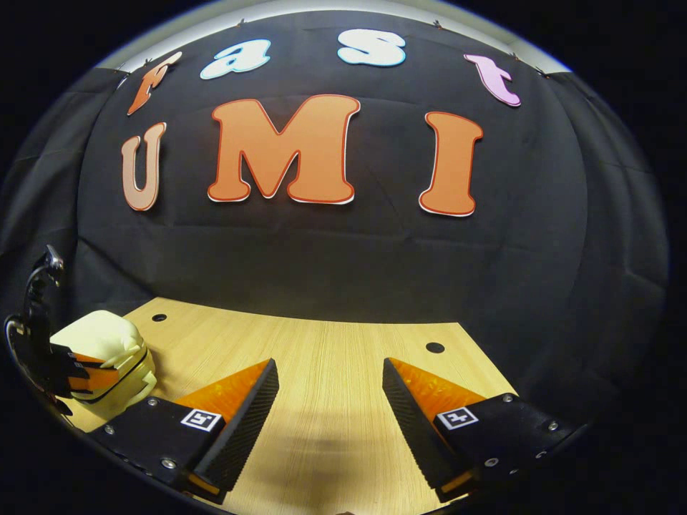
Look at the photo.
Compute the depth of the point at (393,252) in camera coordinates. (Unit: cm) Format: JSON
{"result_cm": 53.5}
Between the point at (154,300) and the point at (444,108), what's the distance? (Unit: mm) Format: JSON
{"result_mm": 1084}
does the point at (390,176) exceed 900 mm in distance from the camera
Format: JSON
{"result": false}
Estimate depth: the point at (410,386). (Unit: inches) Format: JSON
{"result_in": 4.1}
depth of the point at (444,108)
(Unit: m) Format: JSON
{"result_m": 0.389}
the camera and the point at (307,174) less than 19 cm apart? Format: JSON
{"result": false}
